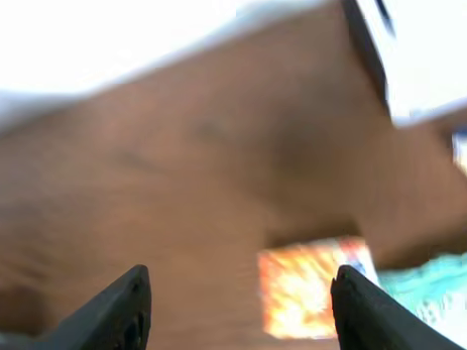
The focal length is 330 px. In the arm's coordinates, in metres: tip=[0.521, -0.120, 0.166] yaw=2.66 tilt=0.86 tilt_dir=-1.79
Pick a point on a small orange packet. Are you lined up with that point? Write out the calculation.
Small orange packet: pixel (311, 288)
Spot straight below the gripper: (297, 290)
Error right in the picture ≈ 0.009 m
Error up in the picture ≈ 0.000 m
Picture right, in the arm's axes = (cos(yaw), sin(yaw)) = (cos(2.66), sin(2.66)) = (-0.886, 0.463)
Picture up, in the arm's axes = (-sin(yaw), cos(yaw)) = (-0.463, -0.886)
Move = error right × picture right + error up × picture up = 0.009 × (-0.886, 0.463) + 0.000 × (-0.463, -0.886) = (-0.008, 0.004) m
Goal = tip + move = (0.521, -0.120) + (-0.008, 0.004) = (0.513, -0.116) m
Distance to move = √((-0.008)² + 0.004²) = 0.009 m
Lined up (within 0.02 m)? 0.009 < 0.02, so yes
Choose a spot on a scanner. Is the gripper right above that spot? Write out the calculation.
Scanner: pixel (447, 47)
Spot straight below the gripper: (297, 290)
Error right in the picture ≈ 0.111 m
Error up in the picture ≈ 0.147 m
Picture right, in the arm's axes = (cos(yaw), sin(yaw)) = (cos(2.66), sin(2.66)) = (-0.886, 0.463)
Picture up, in the arm's axes = (-sin(yaw), cos(yaw)) = (-0.463, -0.886)
Move = error right × picture right + error up × picture up = 0.111 × (-0.886, 0.463) + 0.147 × (-0.463, -0.886) = (-0.166, -0.079) m
Goal = tip + move = (0.521, -0.120) + (-0.166, -0.079) = (0.355, -0.199) m
Distance to move = √((-0.166)² + (-0.079)²) = 0.184 m
Lined up (within 0.02 m)? 0.184 ≥ 0.02, so no
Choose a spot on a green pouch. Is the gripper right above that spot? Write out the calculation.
Green pouch: pixel (463, 283)
Spot straight below the gripper: (297, 290)
Error right in the picture ≈ 0.100 m
Error up in the picture ≈ 0.004 m
Picture right, in the arm's axes = (cos(yaw), sin(yaw)) = (cos(2.66), sin(2.66)) = (-0.886, 0.463)
Picture up, in the arm's axes = (-sin(yaw), cos(yaw)) = (-0.463, -0.886)
Move = error right × picture right + error up × picture up = 0.100 × (-0.886, 0.463) + 0.004 × (-0.463, -0.886) = (-0.090, 0.043) m
Goal = tip + move = (0.521, -0.120) + (-0.090, 0.043) = (0.431, -0.077) m
Distance to move = √((-0.090)² + 0.043²) = 0.100 m
Lined up (within 0.02 m)? 0.100 ≥ 0.02, so no
